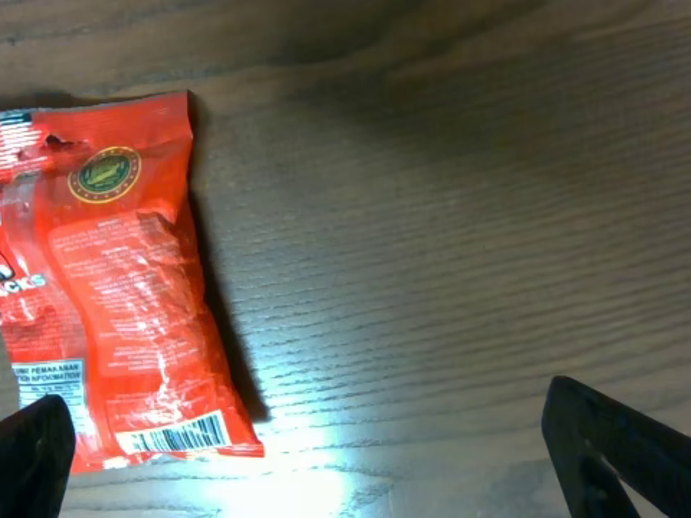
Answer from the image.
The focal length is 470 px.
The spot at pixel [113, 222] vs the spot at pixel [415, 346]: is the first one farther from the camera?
No.
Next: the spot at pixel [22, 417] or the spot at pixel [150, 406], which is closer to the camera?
The spot at pixel [22, 417].
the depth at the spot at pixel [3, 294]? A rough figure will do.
18 centimeters.
